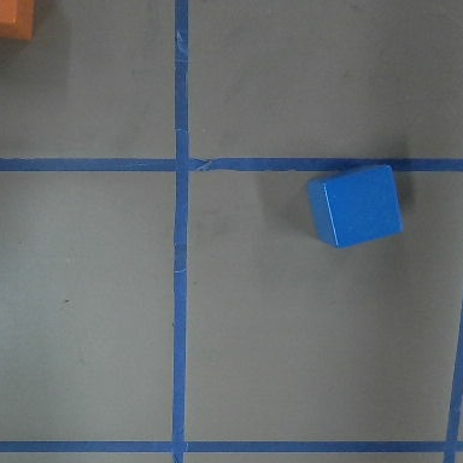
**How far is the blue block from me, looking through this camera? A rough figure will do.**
40 cm

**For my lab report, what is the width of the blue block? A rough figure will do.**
6 cm

